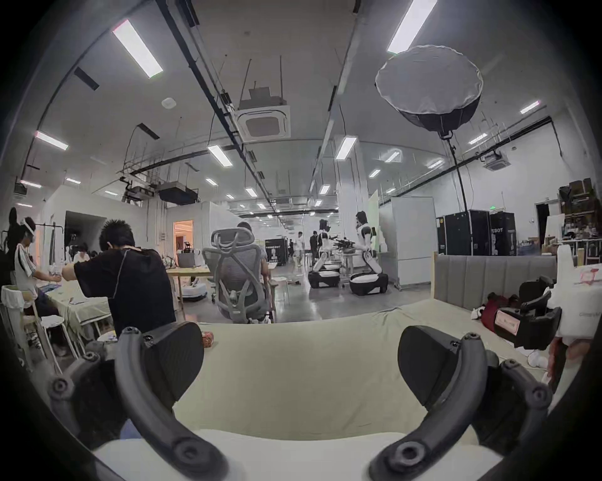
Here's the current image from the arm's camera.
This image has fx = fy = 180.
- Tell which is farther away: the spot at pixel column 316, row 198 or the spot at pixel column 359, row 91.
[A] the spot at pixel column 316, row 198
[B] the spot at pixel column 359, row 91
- A
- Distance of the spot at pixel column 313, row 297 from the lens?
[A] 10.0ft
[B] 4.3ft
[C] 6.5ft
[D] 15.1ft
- A
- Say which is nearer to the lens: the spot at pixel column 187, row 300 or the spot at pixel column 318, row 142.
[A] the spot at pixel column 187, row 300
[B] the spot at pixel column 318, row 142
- A
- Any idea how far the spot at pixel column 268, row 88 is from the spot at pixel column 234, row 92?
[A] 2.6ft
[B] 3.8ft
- A
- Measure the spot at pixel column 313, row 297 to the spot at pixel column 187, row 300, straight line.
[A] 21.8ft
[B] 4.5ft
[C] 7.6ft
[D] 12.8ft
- C
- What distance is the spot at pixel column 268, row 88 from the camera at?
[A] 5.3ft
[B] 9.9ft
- B
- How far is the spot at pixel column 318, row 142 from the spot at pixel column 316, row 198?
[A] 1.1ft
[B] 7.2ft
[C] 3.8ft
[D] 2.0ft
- B
